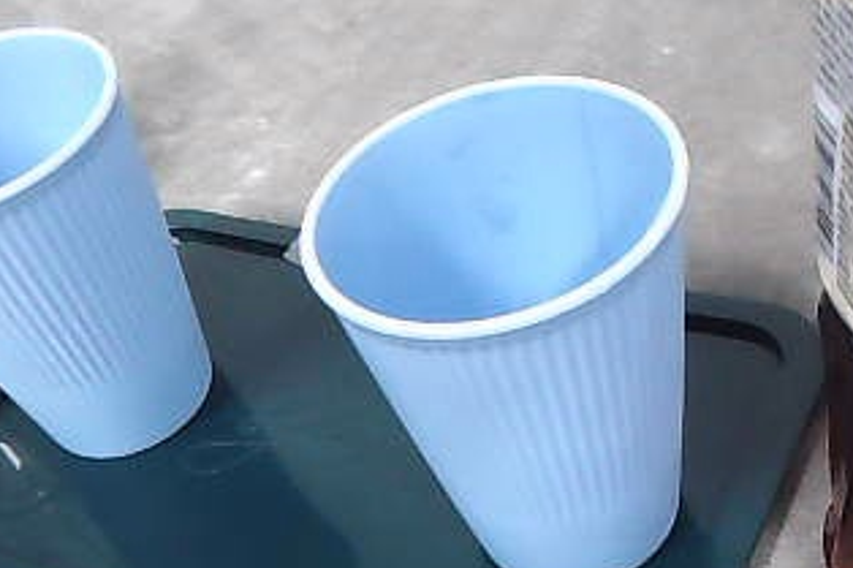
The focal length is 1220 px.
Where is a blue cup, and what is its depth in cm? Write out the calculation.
Pixel: (490, 245)
Opposite edges: (489, 554), (496, 82)
Size in the image = √((496 - 489)² + (554 - 82)²) = 472 px
True size ≈ 11.6 cm
Depth = focal length × true size / size in the image = 1220 × 11.6 / 472 = 30.0 cm
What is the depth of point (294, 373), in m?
0.39
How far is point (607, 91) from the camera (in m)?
0.27
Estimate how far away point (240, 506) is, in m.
0.36
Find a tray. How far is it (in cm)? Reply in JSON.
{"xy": [278, 550], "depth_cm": 34.8}
